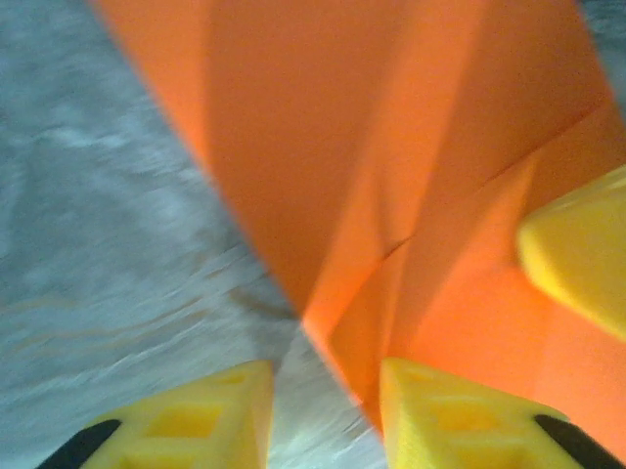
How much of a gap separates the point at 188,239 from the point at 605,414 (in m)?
0.128

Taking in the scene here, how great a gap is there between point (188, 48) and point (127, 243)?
0.045 metres

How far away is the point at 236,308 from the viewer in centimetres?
9.2

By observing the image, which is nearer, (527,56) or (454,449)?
(454,449)

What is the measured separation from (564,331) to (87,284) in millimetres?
124

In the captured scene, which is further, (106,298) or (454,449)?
(106,298)

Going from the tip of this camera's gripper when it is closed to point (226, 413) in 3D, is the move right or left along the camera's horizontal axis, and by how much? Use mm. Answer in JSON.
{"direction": "left", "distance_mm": 17}

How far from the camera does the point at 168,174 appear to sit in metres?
0.085

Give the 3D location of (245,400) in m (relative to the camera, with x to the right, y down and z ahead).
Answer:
(-0.013, 0.030, 0.071)

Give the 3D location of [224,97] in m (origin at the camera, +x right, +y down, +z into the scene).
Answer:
(-0.021, -0.031, 0.085)

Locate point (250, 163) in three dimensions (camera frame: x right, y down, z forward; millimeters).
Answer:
(-15, -16, 88)

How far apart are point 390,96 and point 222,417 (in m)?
0.076

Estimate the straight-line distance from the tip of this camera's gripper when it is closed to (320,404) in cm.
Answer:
1.0

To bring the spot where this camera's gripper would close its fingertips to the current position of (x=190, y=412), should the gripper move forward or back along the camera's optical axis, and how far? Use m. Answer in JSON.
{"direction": "back", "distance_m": 0.022}

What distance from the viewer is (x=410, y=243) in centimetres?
9.6

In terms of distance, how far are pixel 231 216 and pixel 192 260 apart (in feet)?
0.045

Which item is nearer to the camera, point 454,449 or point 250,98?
point 454,449

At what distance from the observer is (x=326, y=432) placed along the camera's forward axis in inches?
3.94

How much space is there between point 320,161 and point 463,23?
0.047 metres

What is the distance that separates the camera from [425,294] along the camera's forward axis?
9.8 cm

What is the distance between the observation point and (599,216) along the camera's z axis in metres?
0.072

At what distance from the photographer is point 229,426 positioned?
62 mm

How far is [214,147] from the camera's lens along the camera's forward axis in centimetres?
8.6

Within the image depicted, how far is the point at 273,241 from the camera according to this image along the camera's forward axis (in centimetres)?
9.1

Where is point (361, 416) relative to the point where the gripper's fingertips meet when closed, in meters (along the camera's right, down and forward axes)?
(0.010, 0.013, 0.008)
